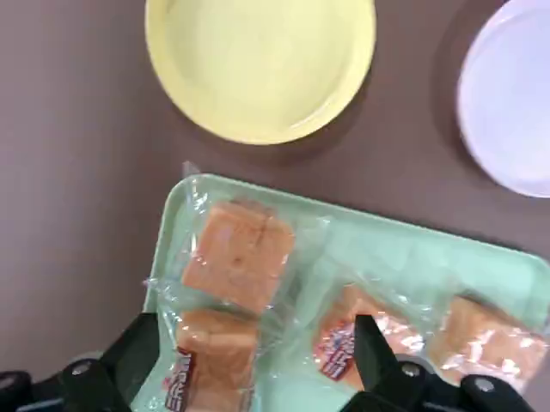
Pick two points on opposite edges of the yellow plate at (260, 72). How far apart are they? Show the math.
Real size: about 17.3 cm
Edges: (156, 72), (366, 72)
Apparent size = 366 - 156 = 210 px
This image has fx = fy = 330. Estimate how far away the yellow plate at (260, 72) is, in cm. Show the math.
Depth = focal length * real size / apparent size = 330 * 17.3 / 210 = 27.2 cm
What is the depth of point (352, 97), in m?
0.280
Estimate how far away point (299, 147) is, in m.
0.300
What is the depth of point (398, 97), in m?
0.299
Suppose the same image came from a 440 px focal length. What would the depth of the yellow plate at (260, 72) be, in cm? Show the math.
Depth = focal length * real size / apparent size = 440 * 17.3 / 210 = 36.2 cm
